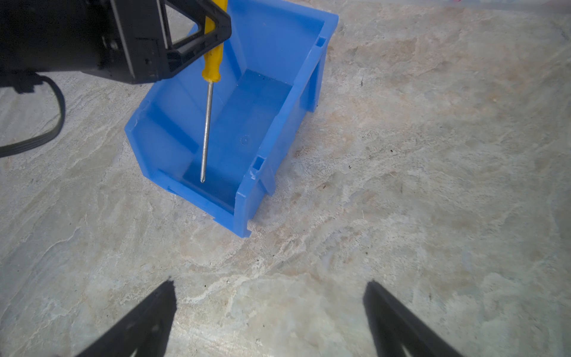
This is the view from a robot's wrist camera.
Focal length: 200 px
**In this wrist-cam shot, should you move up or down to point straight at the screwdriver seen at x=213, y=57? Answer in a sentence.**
To aim directly at the screwdriver seen at x=213, y=57, the end effector must shift, in its own camera frame, up.

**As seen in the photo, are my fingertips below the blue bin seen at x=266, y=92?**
Yes.

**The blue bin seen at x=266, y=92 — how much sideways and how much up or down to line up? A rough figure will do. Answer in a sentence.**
To line the gripper up with the blue bin seen at x=266, y=92, it should move 0 inches to the left and 2 inches up.

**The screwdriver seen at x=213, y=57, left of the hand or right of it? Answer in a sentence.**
Relative to the gripper, the screwdriver seen at x=213, y=57 is on the left.

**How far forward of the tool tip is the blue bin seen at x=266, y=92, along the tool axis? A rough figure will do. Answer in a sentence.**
The approach depth from the fingertips to the blue bin seen at x=266, y=92 is about 11 inches.

